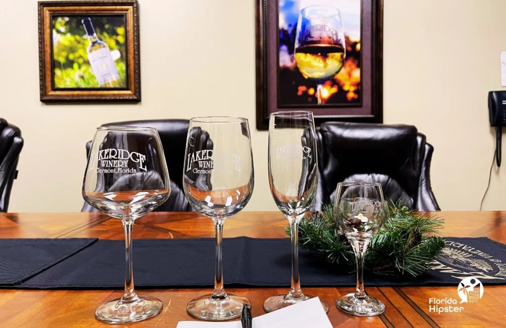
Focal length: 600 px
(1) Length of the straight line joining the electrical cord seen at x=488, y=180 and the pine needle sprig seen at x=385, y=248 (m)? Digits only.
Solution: 2.005
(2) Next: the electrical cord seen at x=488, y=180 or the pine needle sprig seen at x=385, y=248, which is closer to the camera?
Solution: pine needle sprig
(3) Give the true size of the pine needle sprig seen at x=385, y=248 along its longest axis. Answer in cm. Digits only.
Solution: 24.3
